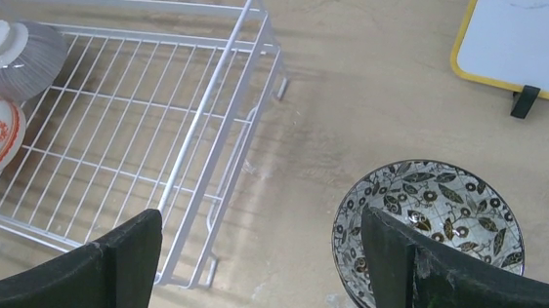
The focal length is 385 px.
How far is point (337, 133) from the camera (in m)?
0.41
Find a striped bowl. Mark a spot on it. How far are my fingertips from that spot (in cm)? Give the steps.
Where the fingertips would meet: pixel (260, 215), depth ≈ 15.0 cm
Striped bowl: pixel (37, 58), depth ≈ 46.8 cm
Ahead = object depth - fingertip depth = 46.8 - 15.0 = 31.8 cm
Right of the fingertips ≈ -27.7 cm
Down from the fingertips ≈ -16.0 cm
Straight-line distance = √(ahead² + right² + down²) = √(31.8² + (-27.7)² + (-16.0)²) = 45.1 cm
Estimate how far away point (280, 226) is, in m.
0.39
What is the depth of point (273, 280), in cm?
37.4
